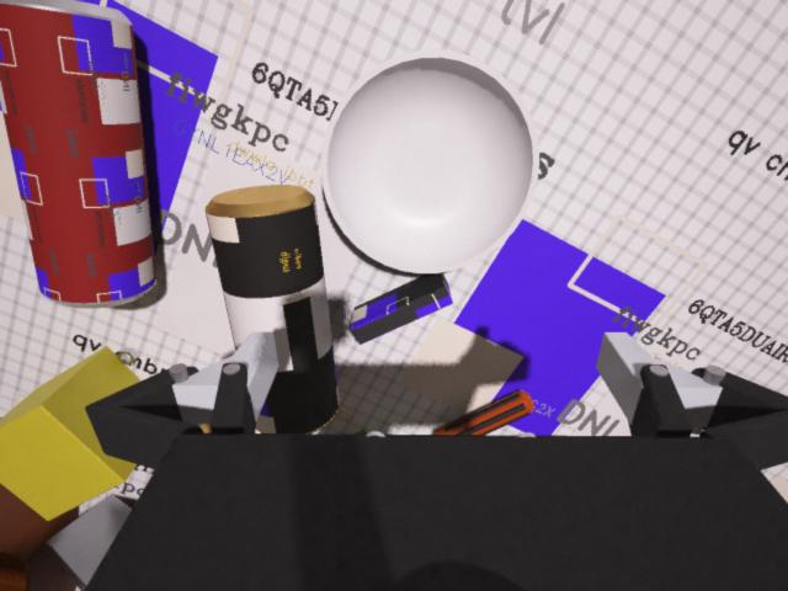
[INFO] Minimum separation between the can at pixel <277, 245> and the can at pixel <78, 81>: 3.3 cm
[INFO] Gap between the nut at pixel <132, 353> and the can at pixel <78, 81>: 5.2 cm
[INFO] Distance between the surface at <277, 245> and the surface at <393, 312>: 7.2 cm
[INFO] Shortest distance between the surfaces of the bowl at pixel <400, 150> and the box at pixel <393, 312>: 0.7 cm
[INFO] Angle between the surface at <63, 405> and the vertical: 0 deg
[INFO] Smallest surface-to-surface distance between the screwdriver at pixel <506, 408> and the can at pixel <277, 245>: 6.8 cm
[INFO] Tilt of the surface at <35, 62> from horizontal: 8 deg
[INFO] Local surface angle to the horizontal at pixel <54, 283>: 13 deg
